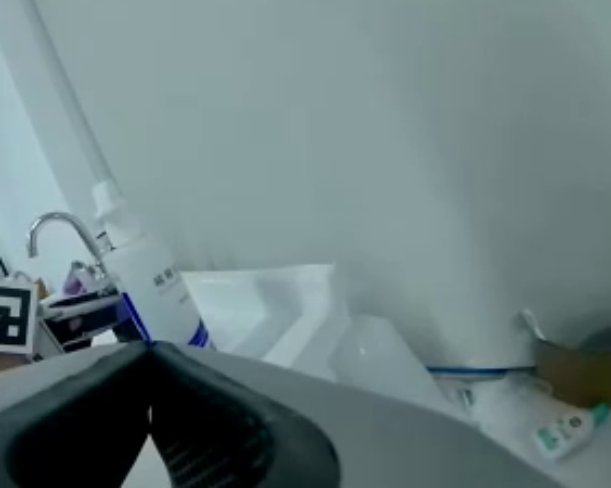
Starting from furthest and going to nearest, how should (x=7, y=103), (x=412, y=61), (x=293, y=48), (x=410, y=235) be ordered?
(x=7, y=103) → (x=410, y=235) → (x=293, y=48) → (x=412, y=61)

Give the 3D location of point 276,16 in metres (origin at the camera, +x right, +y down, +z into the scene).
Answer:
(-0.019, -0.337, 0.432)

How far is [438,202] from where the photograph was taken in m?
0.490

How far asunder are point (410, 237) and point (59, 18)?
3.487ft

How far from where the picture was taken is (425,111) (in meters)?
0.432

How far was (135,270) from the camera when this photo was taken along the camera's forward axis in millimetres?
252

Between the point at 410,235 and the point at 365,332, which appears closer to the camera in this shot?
the point at 365,332

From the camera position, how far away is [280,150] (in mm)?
559

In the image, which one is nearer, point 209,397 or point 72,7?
point 209,397

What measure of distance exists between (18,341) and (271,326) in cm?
30.5

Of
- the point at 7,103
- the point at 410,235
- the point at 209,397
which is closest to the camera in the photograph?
the point at 209,397

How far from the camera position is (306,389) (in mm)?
90

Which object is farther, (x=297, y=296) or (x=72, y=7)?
(x=72, y=7)

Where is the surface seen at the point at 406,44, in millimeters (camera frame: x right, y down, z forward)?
(145, -240, 395)

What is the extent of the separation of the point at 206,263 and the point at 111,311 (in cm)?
53.3

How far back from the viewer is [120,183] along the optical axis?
2.833 feet

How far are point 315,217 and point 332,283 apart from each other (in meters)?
0.220

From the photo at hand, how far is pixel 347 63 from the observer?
17.20 inches

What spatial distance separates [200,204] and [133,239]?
0.491 metres

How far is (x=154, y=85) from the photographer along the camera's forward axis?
60.6 cm

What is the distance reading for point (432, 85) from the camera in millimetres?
411

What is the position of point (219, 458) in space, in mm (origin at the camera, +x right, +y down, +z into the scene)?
(-18, 57, 79)

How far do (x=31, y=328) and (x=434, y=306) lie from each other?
0.567 meters
